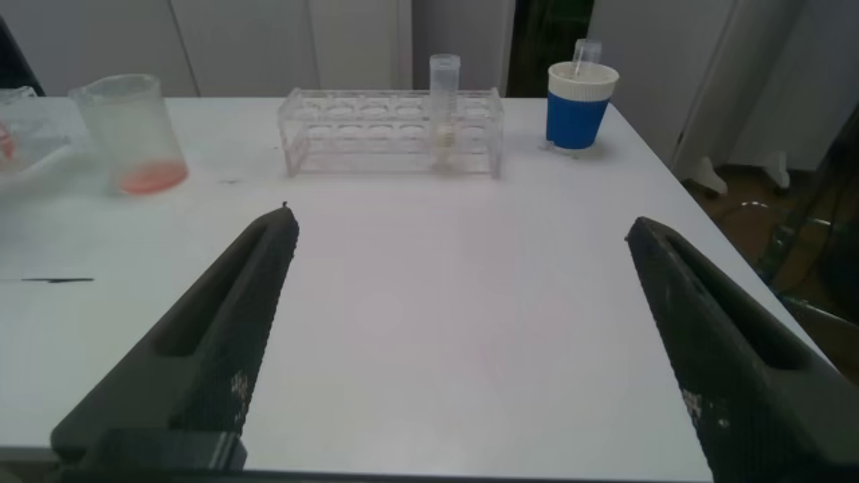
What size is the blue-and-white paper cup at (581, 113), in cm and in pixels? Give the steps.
Physical size ≈ 9.0 cm
Edges: (579, 148), (584, 69)
Size in pixels = √((584 − 579)² + (148 − 69)²) = 79 px
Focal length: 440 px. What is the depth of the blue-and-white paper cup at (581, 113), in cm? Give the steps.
Distance from the camera = focal length × physical size / size in pixels = 440 × 9.0 / 79 = 50.1 cm
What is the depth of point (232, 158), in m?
0.523
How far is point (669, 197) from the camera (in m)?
0.448
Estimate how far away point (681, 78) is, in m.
1.428
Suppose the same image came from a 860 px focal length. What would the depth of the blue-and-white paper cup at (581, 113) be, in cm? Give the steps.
Distance from the camera = focal length × physical size / size in pixels = 860 × 9.0 / 79 = 98.0 cm
